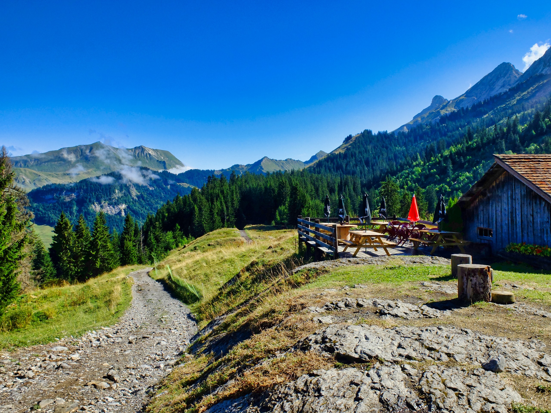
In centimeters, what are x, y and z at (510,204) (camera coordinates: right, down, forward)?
(1190, -13, 1429)

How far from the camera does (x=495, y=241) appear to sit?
1496cm

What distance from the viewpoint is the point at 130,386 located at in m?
7.86

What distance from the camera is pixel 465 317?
18.3 ft

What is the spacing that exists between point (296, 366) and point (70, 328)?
44.2 ft

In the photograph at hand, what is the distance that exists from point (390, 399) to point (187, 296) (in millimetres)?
17227

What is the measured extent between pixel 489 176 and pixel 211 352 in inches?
650

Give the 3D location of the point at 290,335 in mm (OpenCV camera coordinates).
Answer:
(305, 2598, 5672)

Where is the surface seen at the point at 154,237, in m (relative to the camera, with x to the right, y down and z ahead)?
(-32.20, 8.23, 75.19)

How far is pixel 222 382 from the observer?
5.30 meters

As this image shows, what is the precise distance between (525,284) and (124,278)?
3200 cm

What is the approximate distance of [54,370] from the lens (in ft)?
28.5

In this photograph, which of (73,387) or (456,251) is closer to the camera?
(73,387)

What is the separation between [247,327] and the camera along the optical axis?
748 centimetres

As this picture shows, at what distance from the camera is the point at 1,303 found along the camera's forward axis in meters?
12.8

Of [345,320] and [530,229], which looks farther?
[530,229]

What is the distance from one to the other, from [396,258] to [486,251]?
6651 mm

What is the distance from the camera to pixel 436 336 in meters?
4.78

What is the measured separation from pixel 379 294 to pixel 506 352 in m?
3.27

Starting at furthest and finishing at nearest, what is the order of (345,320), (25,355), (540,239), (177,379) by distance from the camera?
1. (540,239)
2. (25,355)
3. (177,379)
4. (345,320)

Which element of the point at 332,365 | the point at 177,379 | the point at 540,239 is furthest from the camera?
the point at 540,239

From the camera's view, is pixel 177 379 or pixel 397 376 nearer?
pixel 397 376

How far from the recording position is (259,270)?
15.8m
